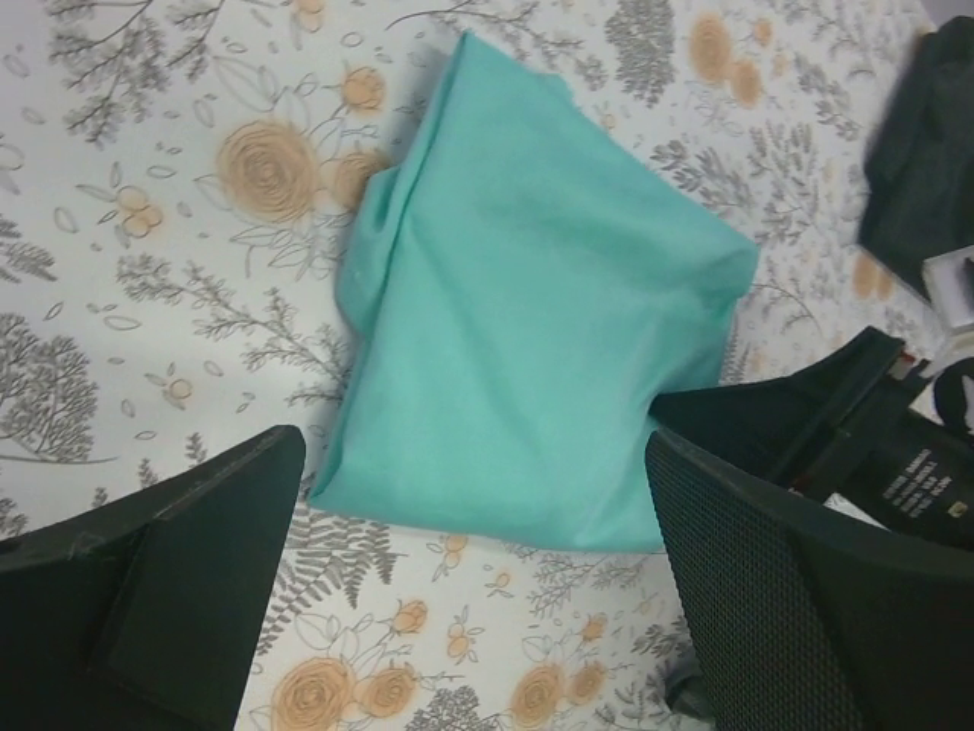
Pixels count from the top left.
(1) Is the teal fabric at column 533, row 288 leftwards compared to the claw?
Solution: Nope
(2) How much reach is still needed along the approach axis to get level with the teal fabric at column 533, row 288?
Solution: 0.142 m forward.
